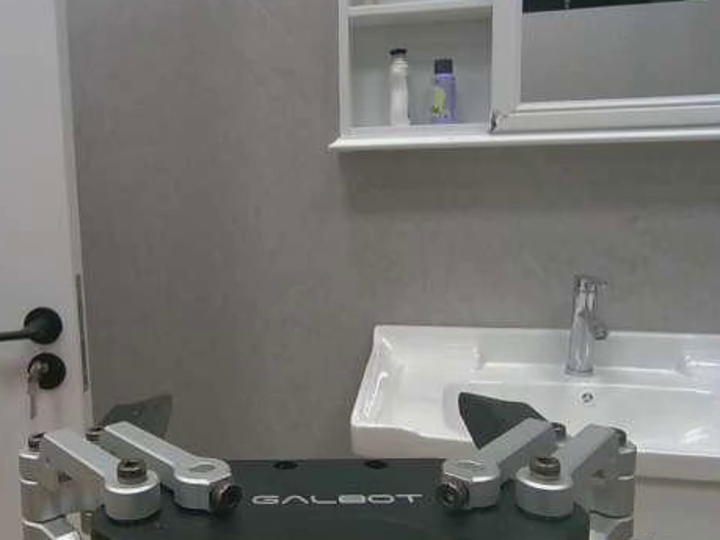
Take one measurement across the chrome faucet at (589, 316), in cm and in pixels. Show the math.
True span ≈ 18.6 cm
Opposite edges: (584, 374), (594, 277)
Span in pixels = sqrt((594 - 584)^2 + (374 - 277)^2) = 98 px
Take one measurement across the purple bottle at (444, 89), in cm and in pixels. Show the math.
True span ≈ 11.7 cm
Opposite edges: (444, 58), (444, 123)
Span in pixels = 123 - 58 = 65 px
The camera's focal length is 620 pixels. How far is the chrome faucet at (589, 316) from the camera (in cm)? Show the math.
Distance from the camera = focal length * true span / span in pixels = 620 * 18.6 / 98 = 117.7 cm
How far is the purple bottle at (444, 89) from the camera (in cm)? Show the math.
Distance from the camera = focal length * true span / span in pixels = 620 * 11.7 / 65 = 111.6 cm
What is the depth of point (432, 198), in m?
1.23
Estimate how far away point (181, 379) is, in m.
1.42
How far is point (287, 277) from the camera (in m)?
1.32
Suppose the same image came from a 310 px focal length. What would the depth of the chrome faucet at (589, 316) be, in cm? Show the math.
Distance from the camera = focal length * true span / span in pixels = 310 * 18.6 / 98 = 58.8 cm
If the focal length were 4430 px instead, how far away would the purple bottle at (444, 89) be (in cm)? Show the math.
Distance from the camera = focal length * true span / span in pixels = 4430 * 11.7 / 65 = 797.4 cm
